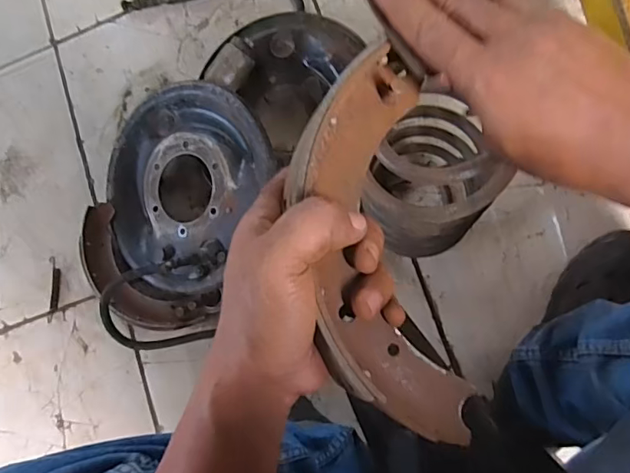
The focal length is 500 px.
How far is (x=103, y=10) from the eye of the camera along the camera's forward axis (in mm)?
772

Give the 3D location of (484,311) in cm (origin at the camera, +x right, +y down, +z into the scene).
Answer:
(21.7, 9.6, 63.8)

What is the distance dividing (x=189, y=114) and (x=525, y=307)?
0.503 m

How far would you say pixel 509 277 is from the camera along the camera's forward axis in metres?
0.640

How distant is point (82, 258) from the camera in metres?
0.692

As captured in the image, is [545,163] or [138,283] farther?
[138,283]

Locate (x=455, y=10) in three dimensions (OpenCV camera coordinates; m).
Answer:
(0.071, -0.115, 0.254)

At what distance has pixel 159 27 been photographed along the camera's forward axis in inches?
29.60

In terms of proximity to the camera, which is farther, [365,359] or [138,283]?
[138,283]

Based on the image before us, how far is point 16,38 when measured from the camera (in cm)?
79.0

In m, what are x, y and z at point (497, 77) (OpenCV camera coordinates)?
(0.087, -0.075, 0.236)

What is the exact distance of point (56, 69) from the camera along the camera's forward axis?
0.771 m

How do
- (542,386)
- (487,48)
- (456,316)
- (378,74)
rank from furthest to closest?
(456,316) → (542,386) → (378,74) → (487,48)

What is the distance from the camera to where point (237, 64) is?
63.8 cm

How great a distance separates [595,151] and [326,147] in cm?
12.8

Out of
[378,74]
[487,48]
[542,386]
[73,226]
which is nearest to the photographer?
[487,48]

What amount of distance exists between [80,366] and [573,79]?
71.6cm

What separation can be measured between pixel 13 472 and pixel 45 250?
49.3 cm

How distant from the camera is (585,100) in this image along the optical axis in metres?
0.226

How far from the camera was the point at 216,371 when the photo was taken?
23.5 cm

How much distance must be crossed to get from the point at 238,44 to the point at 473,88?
463mm

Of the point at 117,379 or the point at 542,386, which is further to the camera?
the point at 117,379

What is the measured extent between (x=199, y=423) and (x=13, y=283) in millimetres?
648
